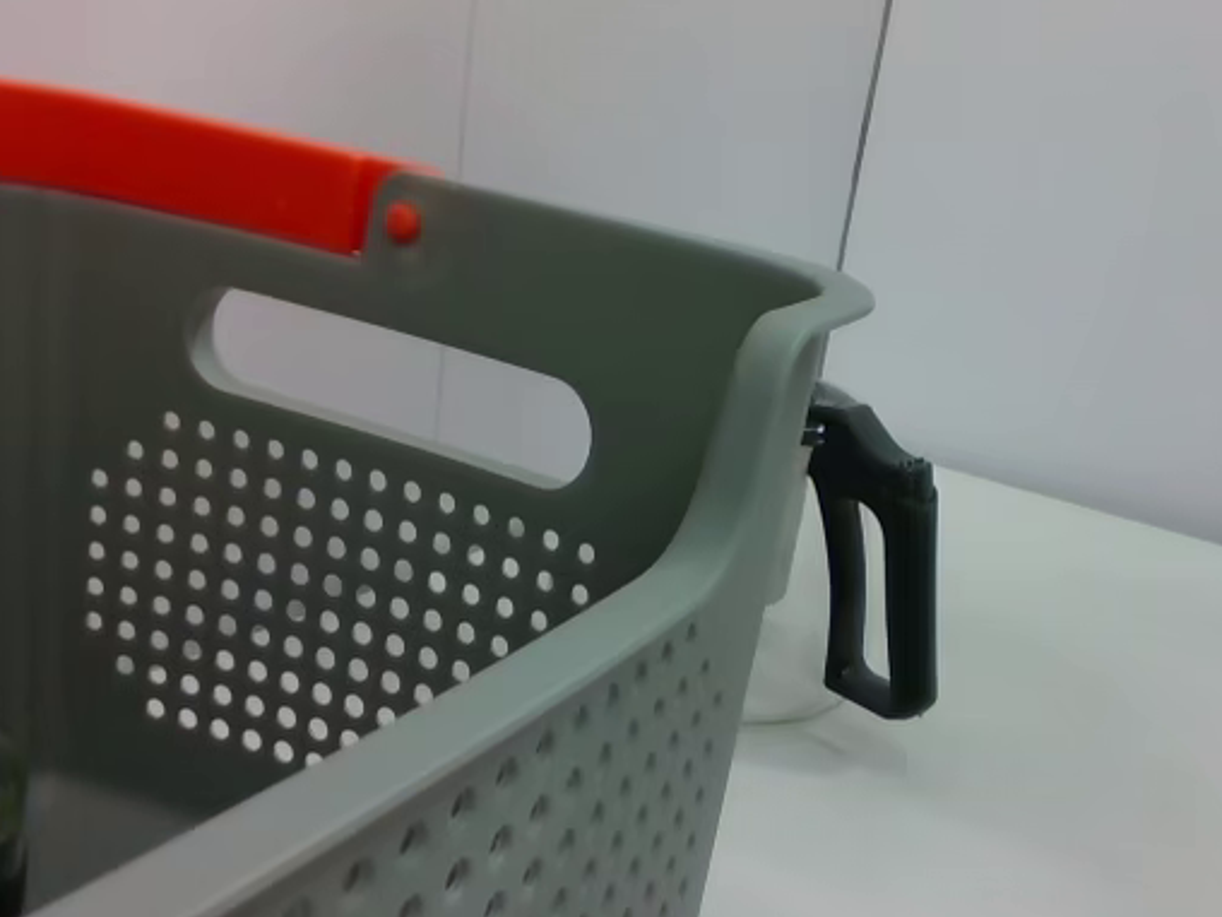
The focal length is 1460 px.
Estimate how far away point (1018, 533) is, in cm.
79.6
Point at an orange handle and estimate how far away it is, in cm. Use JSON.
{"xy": [181, 150], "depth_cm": 35.7}
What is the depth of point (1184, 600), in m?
0.731
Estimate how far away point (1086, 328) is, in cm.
85.3
